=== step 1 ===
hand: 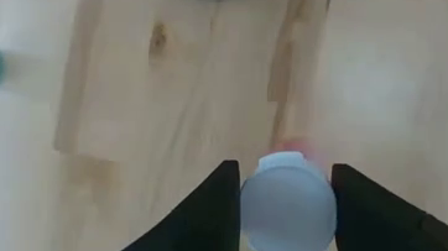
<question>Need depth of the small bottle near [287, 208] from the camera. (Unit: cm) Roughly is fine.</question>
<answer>10</answer>
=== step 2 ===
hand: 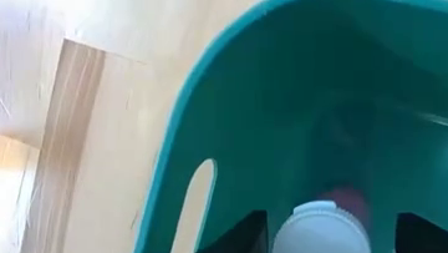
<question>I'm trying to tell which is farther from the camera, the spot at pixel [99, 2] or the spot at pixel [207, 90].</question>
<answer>spot at pixel [99, 2]</answer>
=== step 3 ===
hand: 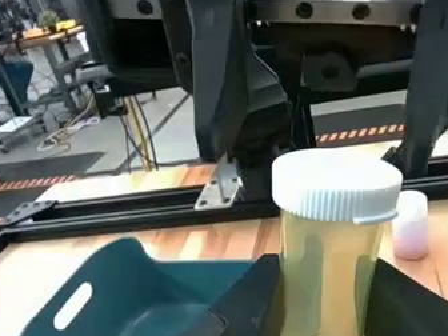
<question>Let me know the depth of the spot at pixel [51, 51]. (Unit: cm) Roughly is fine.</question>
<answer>419</answer>
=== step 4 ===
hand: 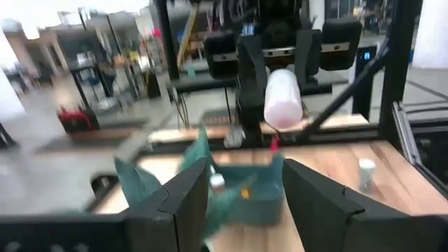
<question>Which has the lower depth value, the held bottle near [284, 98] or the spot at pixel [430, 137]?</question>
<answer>held bottle near [284, 98]</answer>
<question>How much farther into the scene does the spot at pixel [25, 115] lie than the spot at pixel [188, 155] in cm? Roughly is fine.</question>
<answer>419</answer>
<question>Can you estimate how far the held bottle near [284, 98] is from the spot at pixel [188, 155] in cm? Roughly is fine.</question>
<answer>16</answer>
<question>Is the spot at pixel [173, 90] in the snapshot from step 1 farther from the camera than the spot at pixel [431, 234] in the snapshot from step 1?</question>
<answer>yes</answer>
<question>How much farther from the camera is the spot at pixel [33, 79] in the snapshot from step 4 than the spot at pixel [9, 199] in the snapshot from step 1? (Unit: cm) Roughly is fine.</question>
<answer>398</answer>
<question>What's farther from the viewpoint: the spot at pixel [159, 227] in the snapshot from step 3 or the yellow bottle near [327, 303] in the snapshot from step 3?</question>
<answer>spot at pixel [159, 227] in the snapshot from step 3</answer>
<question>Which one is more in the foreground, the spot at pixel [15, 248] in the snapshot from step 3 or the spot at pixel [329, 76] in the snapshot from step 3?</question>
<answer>spot at pixel [329, 76] in the snapshot from step 3</answer>
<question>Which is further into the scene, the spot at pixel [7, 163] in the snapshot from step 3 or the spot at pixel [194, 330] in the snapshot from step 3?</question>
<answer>spot at pixel [7, 163] in the snapshot from step 3</answer>
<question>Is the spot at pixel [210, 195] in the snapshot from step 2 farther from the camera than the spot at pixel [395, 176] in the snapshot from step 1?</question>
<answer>no</answer>
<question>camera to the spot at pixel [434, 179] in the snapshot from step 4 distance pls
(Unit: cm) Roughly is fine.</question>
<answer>44</answer>
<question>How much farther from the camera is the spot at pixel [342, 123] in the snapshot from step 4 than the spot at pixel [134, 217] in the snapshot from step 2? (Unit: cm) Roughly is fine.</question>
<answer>49</answer>
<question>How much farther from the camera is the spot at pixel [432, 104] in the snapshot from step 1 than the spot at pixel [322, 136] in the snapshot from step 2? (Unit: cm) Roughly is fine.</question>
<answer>3</answer>
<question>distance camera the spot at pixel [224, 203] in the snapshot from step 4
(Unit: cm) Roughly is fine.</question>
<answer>24</answer>
